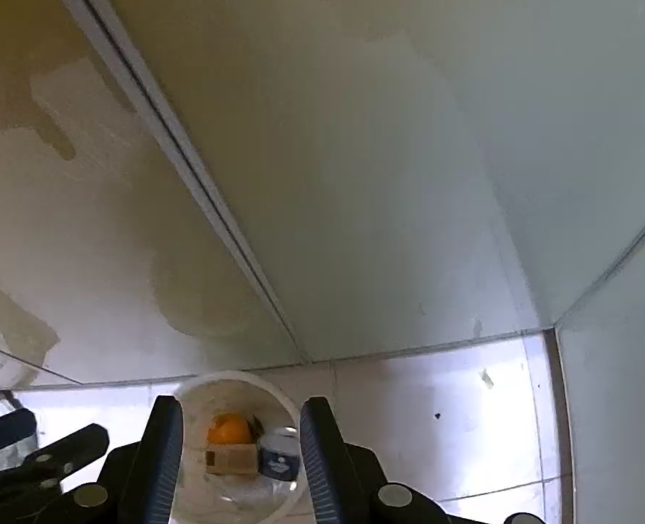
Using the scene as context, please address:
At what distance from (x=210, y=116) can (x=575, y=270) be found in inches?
13.74

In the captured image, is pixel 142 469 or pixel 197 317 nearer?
pixel 142 469

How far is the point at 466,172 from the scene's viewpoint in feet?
0.72

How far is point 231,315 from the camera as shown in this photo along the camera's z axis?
1.227 feet

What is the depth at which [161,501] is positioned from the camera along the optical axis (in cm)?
7.6

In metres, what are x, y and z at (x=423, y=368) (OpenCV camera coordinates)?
(0.147, 0.146, 0.609)

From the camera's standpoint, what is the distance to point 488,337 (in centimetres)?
57.2

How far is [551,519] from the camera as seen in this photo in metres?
0.50

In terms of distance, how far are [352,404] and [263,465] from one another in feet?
0.50

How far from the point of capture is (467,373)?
0.60 meters

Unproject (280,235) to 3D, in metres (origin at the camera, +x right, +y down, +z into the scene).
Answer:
(-0.025, -0.016, 0.262)

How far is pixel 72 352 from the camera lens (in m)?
0.44

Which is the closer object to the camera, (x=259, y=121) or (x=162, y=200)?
(x=259, y=121)

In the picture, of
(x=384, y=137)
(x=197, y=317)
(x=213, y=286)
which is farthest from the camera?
(x=197, y=317)

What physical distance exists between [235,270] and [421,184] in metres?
0.14

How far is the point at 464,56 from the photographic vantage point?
151mm

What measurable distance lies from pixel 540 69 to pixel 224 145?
14.0cm

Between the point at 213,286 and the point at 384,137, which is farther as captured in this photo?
the point at 213,286

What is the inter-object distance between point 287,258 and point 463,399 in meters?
0.42

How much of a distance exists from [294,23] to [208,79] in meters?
0.04

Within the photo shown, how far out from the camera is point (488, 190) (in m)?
0.24

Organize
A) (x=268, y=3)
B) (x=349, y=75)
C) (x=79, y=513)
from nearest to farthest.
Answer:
(x=79, y=513), (x=268, y=3), (x=349, y=75)

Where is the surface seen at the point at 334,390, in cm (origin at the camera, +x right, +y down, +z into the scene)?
(2.0, 18.0, 61.0)
